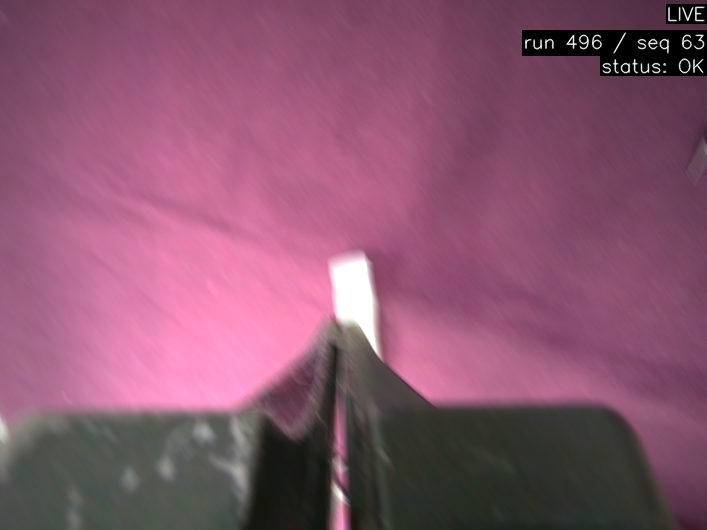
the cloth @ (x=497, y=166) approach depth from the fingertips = 29 mm
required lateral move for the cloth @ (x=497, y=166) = right
